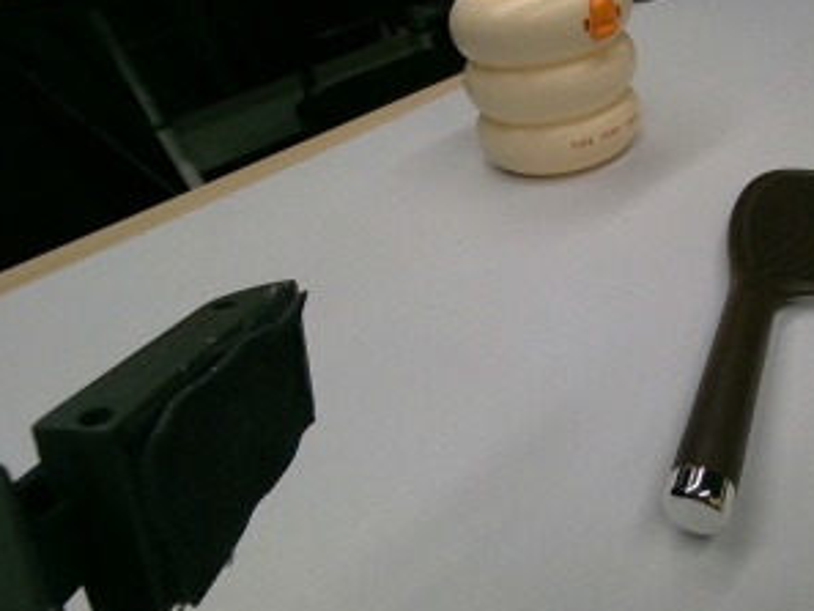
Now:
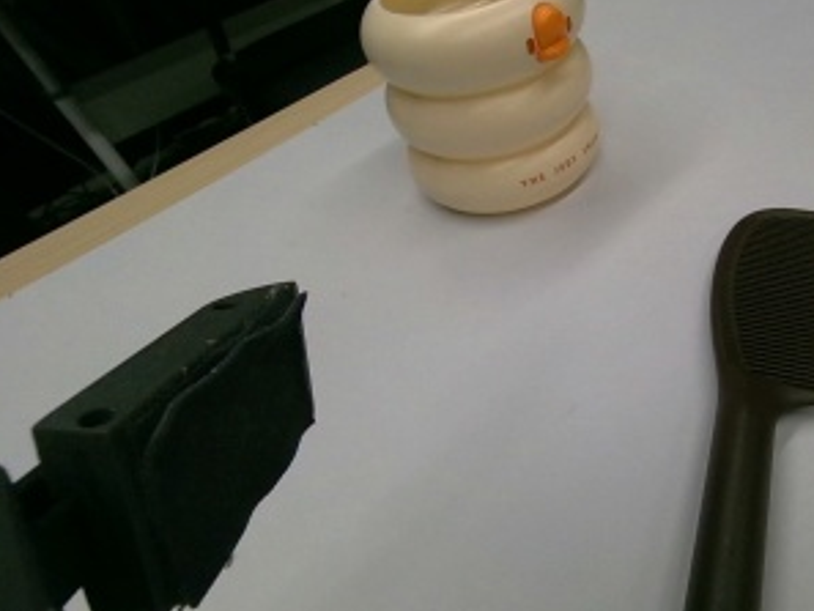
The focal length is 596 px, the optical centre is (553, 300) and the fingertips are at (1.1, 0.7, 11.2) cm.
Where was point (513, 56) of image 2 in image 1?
[572, 32]
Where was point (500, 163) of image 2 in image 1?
[555, 128]
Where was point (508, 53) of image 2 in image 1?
[568, 30]
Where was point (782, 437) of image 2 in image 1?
[780, 322]
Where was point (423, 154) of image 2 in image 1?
[491, 122]
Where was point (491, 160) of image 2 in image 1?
[549, 125]
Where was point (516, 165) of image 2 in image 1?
[569, 131]
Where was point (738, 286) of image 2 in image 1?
[752, 216]
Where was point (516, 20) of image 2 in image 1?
[576, 5]
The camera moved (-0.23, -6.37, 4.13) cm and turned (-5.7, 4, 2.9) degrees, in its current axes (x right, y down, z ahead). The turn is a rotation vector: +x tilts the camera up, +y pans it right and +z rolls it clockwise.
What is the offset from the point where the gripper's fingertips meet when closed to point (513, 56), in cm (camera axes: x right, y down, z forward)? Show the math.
In image 1: (572, 32)
Lens distortion: small
Corrected for the turn = (572, 32) rotated by (5.7, -4, -2.9) degrees = (514, -43)
Shift in y = -43 − 56 = -99 px
Pixels from centre = -43 − 300 = -343 px
Depth = (focal length × move down − pixels from centre × move ahead) / shift = (596 × (-6.37) − (-343) × 4.13) / (-99) = (-3796.52 − (-1416.59)) / (-99) = -2379.93 / (-99) = 24.0 cm
Right of the camera = (x − centre x) × depth / focal length = (513 − 553) × 24.0 / 596 = -1.6 cm
Down from the camera = (y − centre y) × depth / focal length = (56 − 300) × 24.0 / 596 = -9.8 cm
Offset = (right, down, depth) − fingertips = (-1.6, -9.8, 24.0) − (1.1, 0.7, 11.2) = (-2.7, -10.5, 12.8) cm
Between the fingers? no
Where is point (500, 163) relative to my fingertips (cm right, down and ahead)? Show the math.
In image 1: (555, 128)
Lens distortion: small
Corrected for the turn = (555, 128) rotated by (5.7, -4, -2.9) degrees = (502, 62)
Shift in y = 62 − 163 = -101 px
Pixels from centre = 62 − 300 = -238 px
Depth = (focal length × move down − pixels from centre × move ahead) / shift = (596 × (-6.37) − (-238) × 4.13) / (-101) = (-3796.52 − (-982.94)) / (-101) = -2813.58 / (-101) = 27.9 cm
Right of the camera = (x − centre x) × depth / focal length = (500 − 553) × 27.9 / 596 = -2.5 cm
Down from the camera = (y − centre y) × depth / focal length = (163 − 300) × 27.9 / 596 = -6.4 cm
Offset = (right, down, depth) − fingertips = (-2.5, -6.4, 27.9) − (1.1, 0.7, 11.2) = (-3.6, -7.1, 16.7) cm
Between the fingers? no
